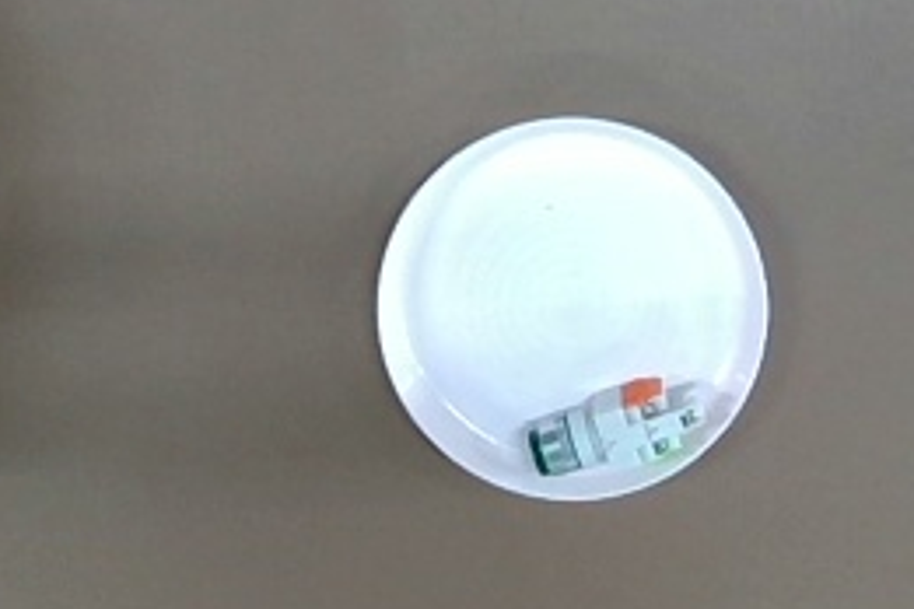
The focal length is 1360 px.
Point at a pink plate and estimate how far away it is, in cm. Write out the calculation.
Location: (544, 267)
Edges: (376, 311), (768, 311)
Apparent size = 768 - 376 = 392 px
True size ≈ 18.6 cm
Depth = focal length * true size / apparent size = 1360 * 18.6 / 392 = 64.5 cm
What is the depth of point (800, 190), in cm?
64.9
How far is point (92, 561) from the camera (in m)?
0.68
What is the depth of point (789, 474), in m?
0.67
